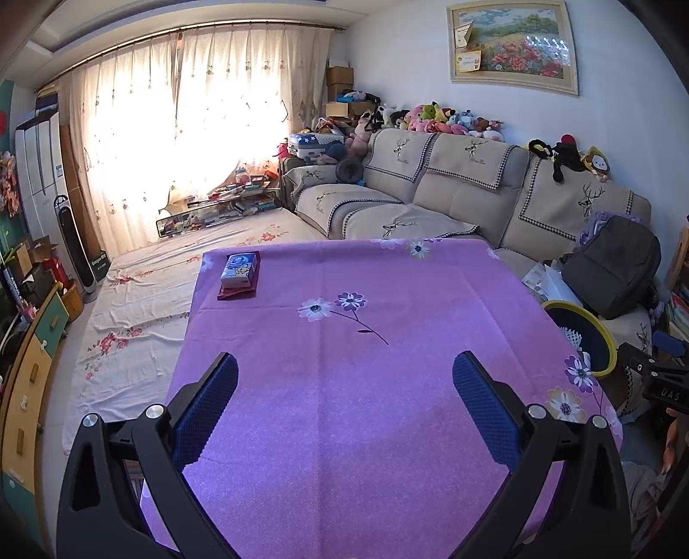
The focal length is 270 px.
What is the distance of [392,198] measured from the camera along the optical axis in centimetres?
182.6

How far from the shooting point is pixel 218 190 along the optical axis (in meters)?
2.38

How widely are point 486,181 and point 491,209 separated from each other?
169 mm

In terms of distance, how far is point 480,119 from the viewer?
4.397ft

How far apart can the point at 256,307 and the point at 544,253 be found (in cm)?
129.4

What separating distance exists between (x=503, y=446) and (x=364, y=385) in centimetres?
23.0

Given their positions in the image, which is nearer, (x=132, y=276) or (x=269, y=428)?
(x=269, y=428)

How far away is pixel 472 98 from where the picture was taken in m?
1.35

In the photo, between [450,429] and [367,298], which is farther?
[367,298]

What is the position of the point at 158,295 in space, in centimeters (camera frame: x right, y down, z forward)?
(-108.8, 6.8, 129.8)

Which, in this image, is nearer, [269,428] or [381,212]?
[269,428]

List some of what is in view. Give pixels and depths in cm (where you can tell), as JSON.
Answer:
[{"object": "drawer cabinet", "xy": [30, 370]}, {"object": "small blue tissue pack", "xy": [240, 271], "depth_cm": 43.1}, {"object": "purple flowered tablecloth", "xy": [366, 409], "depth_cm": 25.7}]

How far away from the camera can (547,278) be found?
72.3cm

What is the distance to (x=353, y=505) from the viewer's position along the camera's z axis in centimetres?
16.9

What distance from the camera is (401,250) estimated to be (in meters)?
0.52

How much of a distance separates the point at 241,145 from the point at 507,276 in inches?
106.94

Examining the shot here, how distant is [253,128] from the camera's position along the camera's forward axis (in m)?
2.29

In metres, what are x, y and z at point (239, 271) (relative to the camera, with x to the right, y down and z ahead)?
(-0.175, -0.022, 0.432)
